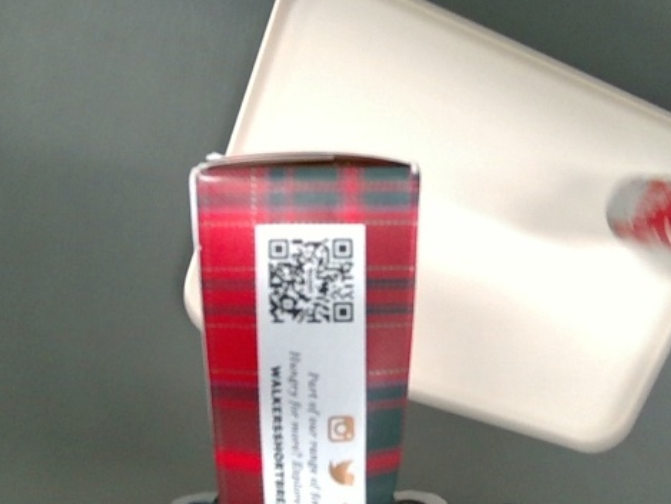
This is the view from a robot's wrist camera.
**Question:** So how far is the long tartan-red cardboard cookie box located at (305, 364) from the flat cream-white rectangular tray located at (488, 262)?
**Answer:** about 340 mm

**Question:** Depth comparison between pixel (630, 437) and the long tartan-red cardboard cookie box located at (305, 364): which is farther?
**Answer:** pixel (630, 437)

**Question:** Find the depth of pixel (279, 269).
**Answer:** about 105 mm

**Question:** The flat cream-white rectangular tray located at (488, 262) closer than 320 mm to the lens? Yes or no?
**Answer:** no

